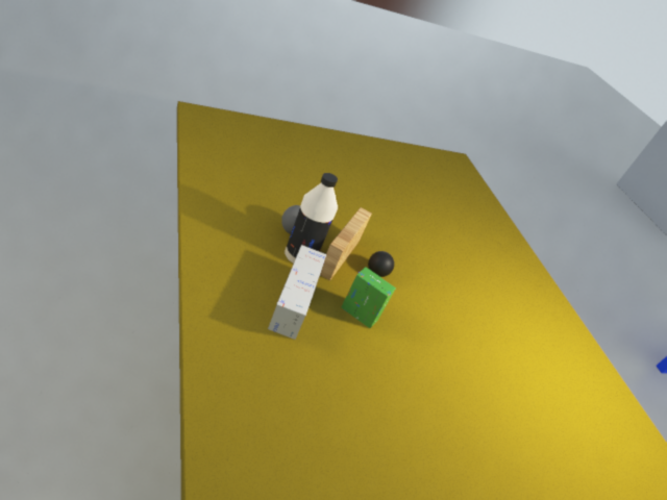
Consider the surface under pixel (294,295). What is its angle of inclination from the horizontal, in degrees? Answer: 0°
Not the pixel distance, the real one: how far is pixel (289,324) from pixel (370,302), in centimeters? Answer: 17 cm
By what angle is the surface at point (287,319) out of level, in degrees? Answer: 90°
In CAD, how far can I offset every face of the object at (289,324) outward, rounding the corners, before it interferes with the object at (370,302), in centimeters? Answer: 6 cm
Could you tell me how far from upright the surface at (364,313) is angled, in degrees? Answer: 0°
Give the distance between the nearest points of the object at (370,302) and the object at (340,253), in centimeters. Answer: 6 cm
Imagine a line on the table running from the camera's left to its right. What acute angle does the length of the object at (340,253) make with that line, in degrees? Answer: 66°
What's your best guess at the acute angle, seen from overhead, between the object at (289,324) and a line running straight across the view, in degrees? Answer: 78°
